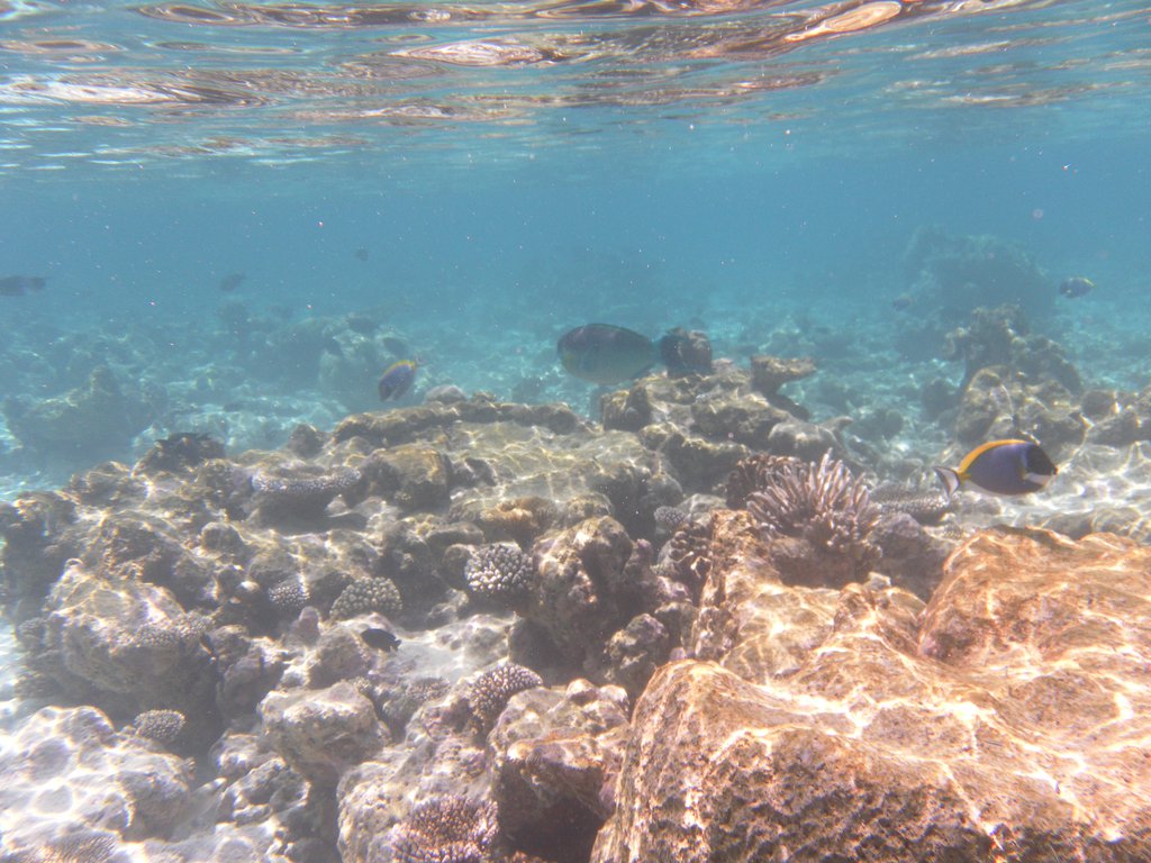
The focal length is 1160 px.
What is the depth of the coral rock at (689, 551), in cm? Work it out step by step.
Edges: (696, 520), (693, 592)
Real size ≈ 11.4 cm
Size in the image = √((696 − 693)² + (592 − 520)²) = 72 px
Depth = focal length × real size ÷ size in the image = 1160 × 11.4 ÷ 72 = 183.7 cm
